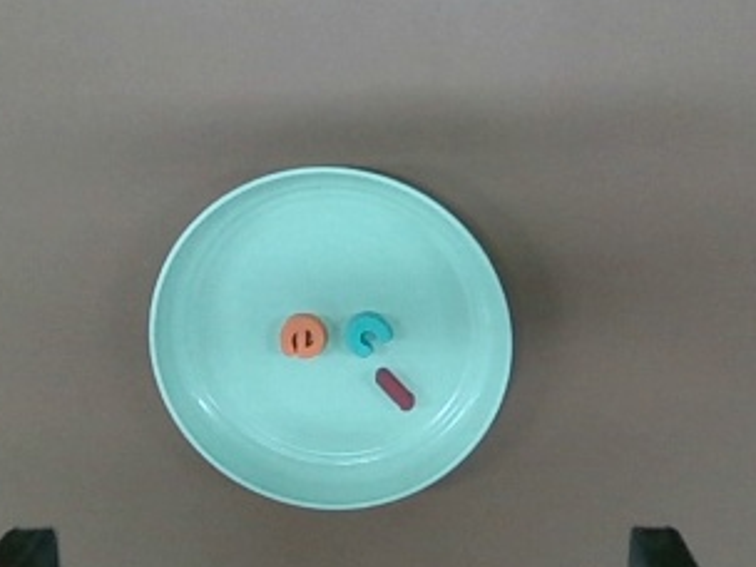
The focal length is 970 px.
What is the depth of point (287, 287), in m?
0.537
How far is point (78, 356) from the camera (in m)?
0.555
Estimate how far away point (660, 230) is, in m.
0.528
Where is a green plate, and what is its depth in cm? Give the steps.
Position in the image: (331, 242)
Edge pixels: (150, 338), (511, 338)
Size in the image = 511 − 150 = 361 px
True size ≈ 19.6 cm
Depth = focal length × true size ÷ size in the image = 970 × 19.6 ÷ 361 = 52.7 cm
